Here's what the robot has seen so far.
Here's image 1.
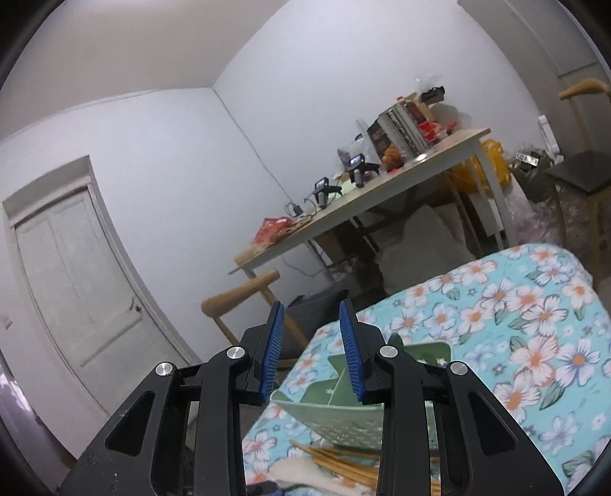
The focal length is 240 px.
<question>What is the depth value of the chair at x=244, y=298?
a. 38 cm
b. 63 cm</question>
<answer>b</answer>
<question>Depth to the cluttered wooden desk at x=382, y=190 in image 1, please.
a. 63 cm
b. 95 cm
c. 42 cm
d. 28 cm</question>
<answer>a</answer>
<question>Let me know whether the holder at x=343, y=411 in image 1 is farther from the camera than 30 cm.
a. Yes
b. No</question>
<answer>b</answer>
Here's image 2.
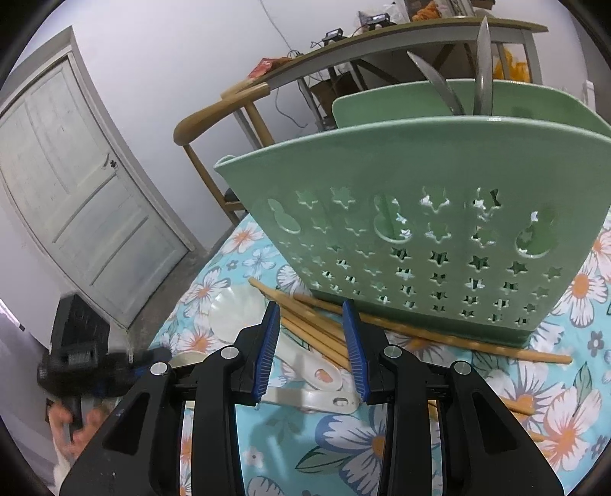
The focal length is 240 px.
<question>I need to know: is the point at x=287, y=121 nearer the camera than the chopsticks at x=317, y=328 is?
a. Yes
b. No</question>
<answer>b</answer>
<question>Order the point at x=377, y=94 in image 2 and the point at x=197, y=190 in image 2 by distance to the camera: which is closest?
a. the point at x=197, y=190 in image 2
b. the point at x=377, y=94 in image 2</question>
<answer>b</answer>
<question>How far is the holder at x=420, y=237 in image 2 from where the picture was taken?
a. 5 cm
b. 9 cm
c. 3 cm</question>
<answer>b</answer>
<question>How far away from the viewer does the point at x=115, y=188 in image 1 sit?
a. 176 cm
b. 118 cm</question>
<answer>b</answer>
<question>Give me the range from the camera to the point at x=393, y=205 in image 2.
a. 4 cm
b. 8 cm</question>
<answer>b</answer>
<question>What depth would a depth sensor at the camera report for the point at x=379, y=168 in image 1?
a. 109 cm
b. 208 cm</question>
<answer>a</answer>
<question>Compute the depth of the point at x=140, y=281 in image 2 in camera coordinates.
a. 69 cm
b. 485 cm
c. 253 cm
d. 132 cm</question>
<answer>d</answer>
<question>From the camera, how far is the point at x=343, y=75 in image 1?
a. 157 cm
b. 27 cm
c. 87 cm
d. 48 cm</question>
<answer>a</answer>
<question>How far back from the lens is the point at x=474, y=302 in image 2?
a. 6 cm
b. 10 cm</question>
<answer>b</answer>
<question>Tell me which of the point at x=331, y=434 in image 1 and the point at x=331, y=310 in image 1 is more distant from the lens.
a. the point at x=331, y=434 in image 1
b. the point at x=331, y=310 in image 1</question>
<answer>b</answer>
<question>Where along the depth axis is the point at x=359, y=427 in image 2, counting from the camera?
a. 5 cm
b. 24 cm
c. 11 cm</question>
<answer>c</answer>
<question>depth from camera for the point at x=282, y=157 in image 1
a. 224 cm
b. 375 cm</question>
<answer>a</answer>
